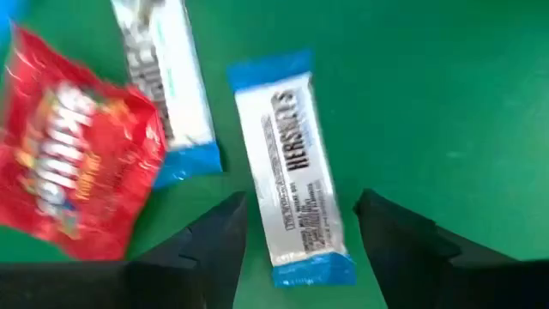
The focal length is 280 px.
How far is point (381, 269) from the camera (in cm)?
8.6
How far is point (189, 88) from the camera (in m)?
0.115
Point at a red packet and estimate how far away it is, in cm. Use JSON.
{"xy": [73, 167], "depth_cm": 10.7}
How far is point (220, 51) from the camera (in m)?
0.122
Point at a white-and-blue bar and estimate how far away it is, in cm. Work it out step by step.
Pixel: (293, 190)
Edges: (268, 58), (315, 284)
Apparent span = √((315 − 268)² + (284 − 58)²) = 231 px
Actual span ≈ 9.7 cm
Distance from the camera = focal length × actual span / apparent span = 280 × 9.7 / 231 = 11.8 cm
